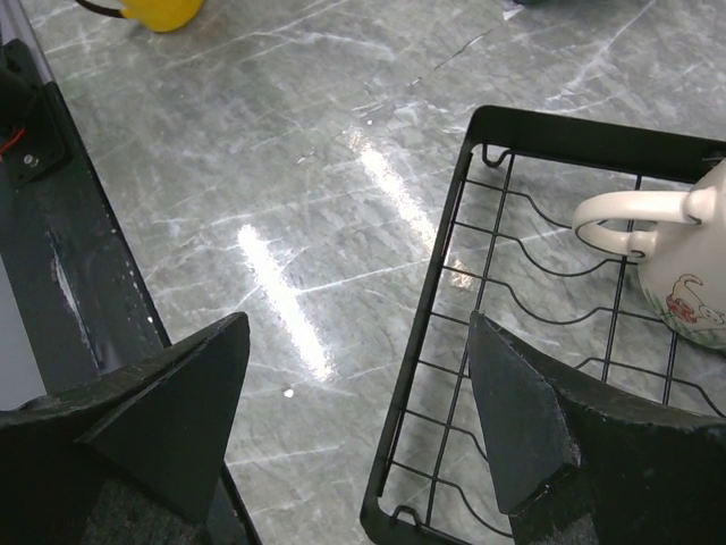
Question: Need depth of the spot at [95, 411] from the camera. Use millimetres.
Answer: 70 millimeters.

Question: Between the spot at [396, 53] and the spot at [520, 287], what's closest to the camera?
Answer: The spot at [520, 287].

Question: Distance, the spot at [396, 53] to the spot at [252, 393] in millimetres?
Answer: 330 millimeters.

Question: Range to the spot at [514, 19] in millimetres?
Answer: 399 millimeters.

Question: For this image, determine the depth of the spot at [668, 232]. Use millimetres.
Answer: 248 millimeters.

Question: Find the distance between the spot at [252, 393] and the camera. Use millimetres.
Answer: 360 millimeters.

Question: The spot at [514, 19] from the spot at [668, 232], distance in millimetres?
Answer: 257 millimeters.

